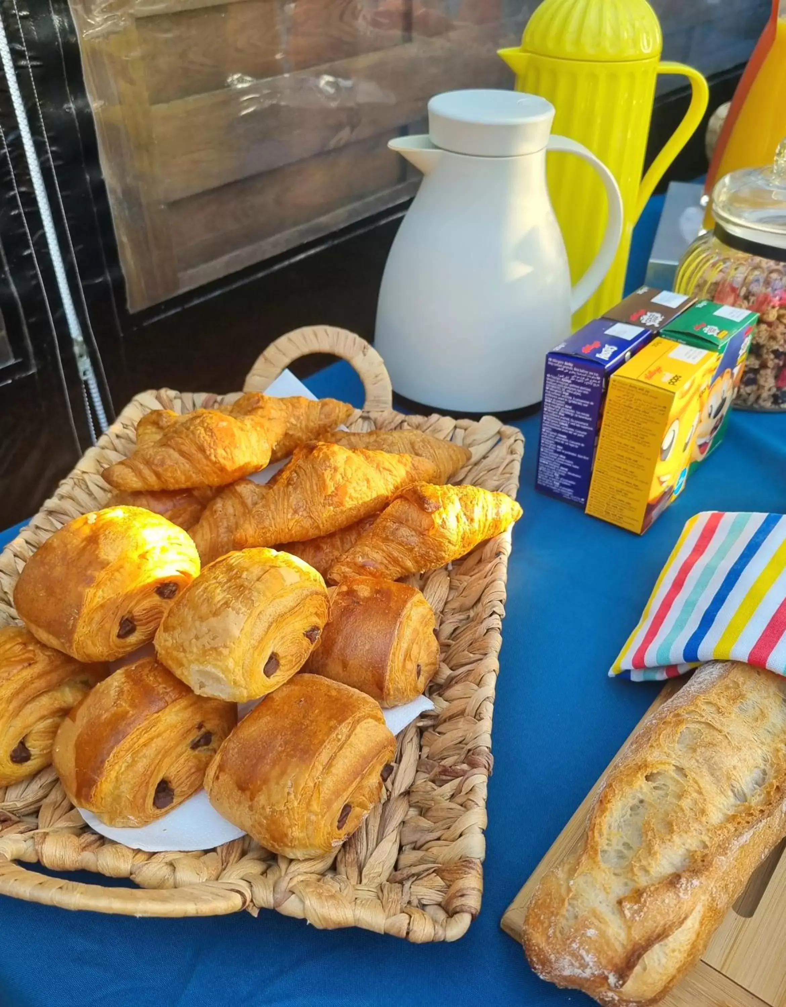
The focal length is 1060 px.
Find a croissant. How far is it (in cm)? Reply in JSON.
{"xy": [328, 491], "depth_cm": 59.0}
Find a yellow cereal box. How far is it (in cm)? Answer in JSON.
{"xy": [648, 433], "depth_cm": 60.8}
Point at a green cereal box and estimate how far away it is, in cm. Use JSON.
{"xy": [729, 369], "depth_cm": 66.8}
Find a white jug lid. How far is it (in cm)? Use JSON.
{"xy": [490, 122], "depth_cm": 63.7}
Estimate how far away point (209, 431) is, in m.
0.597
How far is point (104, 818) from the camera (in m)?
0.482
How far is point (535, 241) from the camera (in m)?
0.687
